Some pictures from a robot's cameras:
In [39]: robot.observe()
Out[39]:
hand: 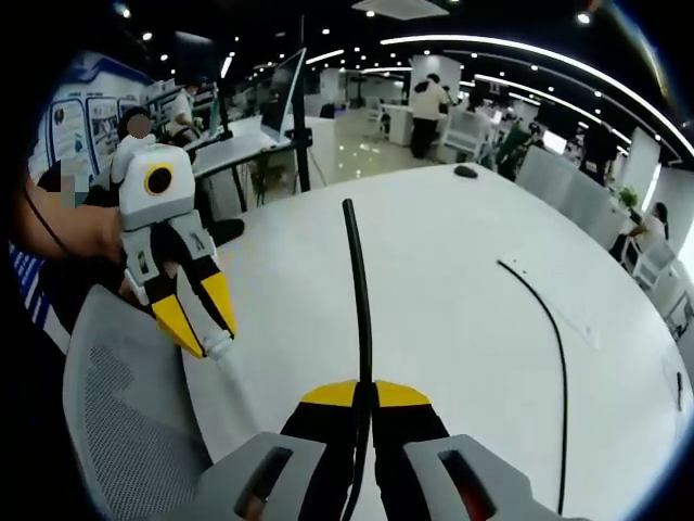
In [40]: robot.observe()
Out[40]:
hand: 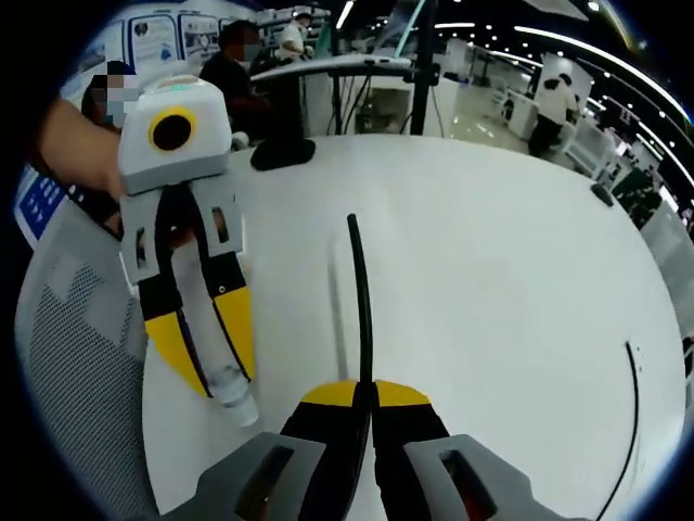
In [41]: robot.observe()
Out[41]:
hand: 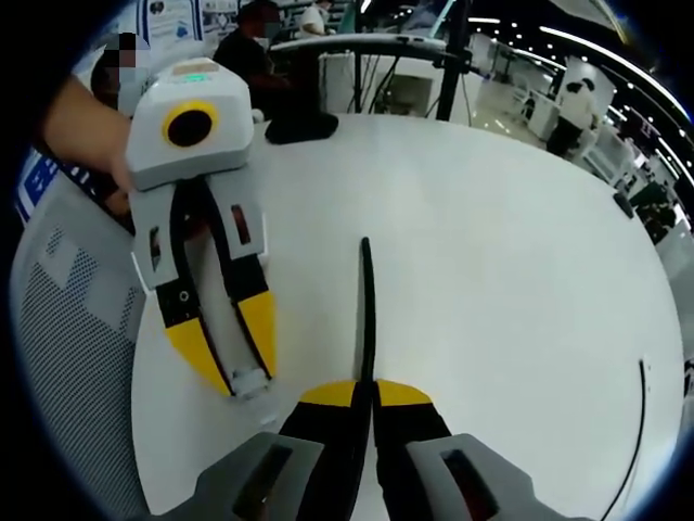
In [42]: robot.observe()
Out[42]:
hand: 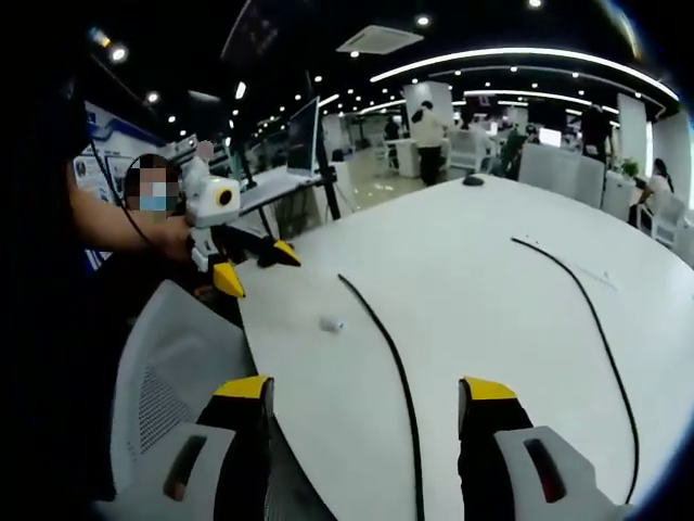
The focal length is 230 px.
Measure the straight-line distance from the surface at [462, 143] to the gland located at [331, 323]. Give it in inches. 122.2
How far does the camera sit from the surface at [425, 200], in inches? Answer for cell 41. 8.0
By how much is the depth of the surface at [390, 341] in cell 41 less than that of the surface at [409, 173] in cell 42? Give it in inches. 149.2
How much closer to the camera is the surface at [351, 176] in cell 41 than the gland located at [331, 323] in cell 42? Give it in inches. 4.7
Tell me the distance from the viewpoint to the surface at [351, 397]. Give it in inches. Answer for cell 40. 3.2
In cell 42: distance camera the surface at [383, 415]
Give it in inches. 8.2
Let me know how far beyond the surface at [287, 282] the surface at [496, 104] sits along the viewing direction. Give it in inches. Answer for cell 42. 76.6
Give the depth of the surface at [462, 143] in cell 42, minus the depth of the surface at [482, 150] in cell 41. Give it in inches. 86.4
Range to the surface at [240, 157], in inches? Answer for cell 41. 4.3
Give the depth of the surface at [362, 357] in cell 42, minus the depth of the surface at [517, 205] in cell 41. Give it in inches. 2.7
